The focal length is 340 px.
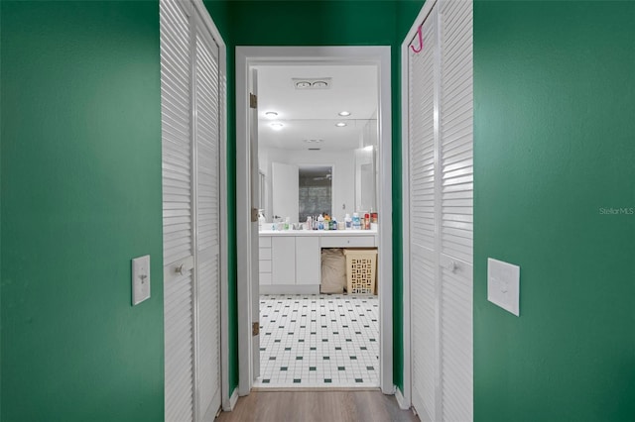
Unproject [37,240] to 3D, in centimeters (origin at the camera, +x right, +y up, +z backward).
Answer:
(-46, -5, -56)

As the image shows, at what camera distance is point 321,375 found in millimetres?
2234

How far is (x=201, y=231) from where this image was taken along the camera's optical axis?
1525mm

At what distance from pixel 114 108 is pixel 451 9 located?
3.99 feet

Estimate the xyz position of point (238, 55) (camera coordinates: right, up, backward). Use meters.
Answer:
(-0.45, 0.89, -1.93)

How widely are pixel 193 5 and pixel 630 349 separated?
5.61ft

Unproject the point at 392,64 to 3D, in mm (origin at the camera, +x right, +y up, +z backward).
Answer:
(433, 845, -1949)

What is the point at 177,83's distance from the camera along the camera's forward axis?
1.24 m

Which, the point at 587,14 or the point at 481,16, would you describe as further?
the point at 481,16

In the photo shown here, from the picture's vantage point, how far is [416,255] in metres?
1.75

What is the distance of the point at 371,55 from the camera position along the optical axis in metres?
1.95

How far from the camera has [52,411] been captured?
591 mm

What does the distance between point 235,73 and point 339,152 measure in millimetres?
3326

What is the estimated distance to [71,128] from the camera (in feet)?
2.10

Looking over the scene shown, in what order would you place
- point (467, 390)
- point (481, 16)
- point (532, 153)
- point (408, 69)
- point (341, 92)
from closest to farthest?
point (532, 153), point (481, 16), point (467, 390), point (408, 69), point (341, 92)

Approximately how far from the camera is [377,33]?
1.95 meters

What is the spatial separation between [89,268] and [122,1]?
2.09 ft

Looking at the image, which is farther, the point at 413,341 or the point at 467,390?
the point at 413,341

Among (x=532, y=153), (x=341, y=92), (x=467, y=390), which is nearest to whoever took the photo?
(x=532, y=153)

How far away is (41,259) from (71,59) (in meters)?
0.37

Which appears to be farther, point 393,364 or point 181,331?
point 393,364

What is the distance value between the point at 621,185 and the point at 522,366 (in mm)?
494

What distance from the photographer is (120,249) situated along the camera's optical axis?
0.81 meters
